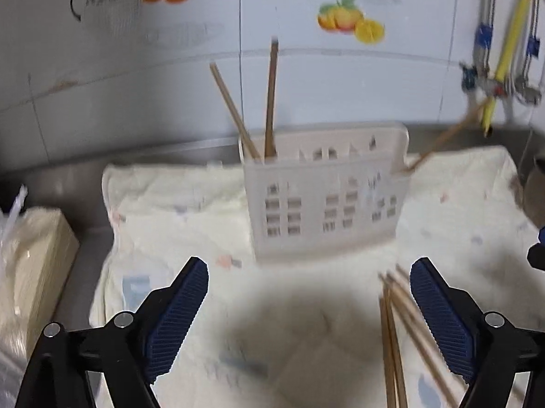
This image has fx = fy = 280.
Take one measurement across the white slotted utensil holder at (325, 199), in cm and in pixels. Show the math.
Physical size ≈ 14.6 cm
Edges: (324, 128), (330, 251)
Size in pixels = √((330 - 324)² + (251 - 128)²) = 123 px
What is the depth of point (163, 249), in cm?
32.3
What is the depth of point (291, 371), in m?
0.220
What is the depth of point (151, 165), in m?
0.329
